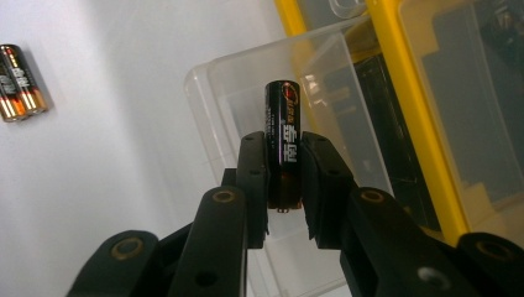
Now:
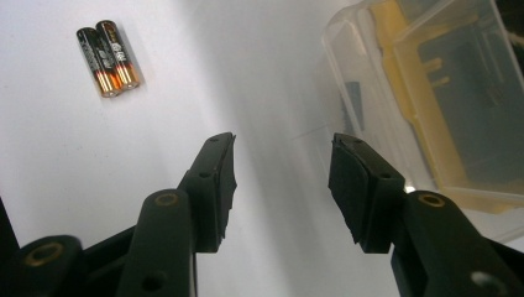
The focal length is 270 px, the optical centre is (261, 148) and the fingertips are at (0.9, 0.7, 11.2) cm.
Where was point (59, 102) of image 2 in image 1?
out of view
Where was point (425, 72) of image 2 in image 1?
[331, 101]
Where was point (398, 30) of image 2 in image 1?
[306, 61]
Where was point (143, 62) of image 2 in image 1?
[52, 86]
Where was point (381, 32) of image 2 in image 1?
[292, 63]
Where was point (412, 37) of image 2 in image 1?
[316, 68]
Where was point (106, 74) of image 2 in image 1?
[9, 100]
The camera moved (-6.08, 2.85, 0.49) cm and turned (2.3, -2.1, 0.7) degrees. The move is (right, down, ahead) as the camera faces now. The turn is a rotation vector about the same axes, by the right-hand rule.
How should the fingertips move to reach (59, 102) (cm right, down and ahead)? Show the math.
Same point in image 1: out of view, so can't triangulate
Estimated depth ≈ 19.5 cm
Right of the camera = (x − centre x) × depth ÷ focal length = (59 − 261) × 19.5 ÷ 270 = -14.6 cm
Down from the camera = (y − centre y) × depth ÷ focal length = (102 − 148) × 19.5 ÷ 270 = -3.3 cm
Offset = (right, down, depth) − fingertips = (-14.6, -3.3, 19.5) − (0.9, 0.7, 11.2) = (-15.5, -4.0, 8.3) cm
Between the fingers? no
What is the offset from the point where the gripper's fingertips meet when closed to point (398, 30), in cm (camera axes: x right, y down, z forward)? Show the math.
Same point in image 1: (306, 61)
Lens distortion: small
Without the rotation = (306, 61) rotated by (-2.3, 2.1, -0.7) degrees = (315, 72)
Disparity in x = 315 − 398 = -83 px
Pixels from centre = 315 − 261 = 54 px
Depth = (focal length × move right − pixels from centre × move ahead) ÷ disparity = (270 × (-6.08) − 54 × 0.49) ÷ (-83) = (-1641.6 − 26.46) ÷ (-83) = -1668.06 ÷ (-83) = 20.1 cm
Right of the camera ≈ 10.3 cm
Down from the camera ≈ -8.9 cm
Offset = (right, down, depth) − fingertips = (10.3, -8.9, 20.1) − (0.9, 0.7, 11.2) = (9.4, -9.6, 8.9) cm
Between the fingers? no
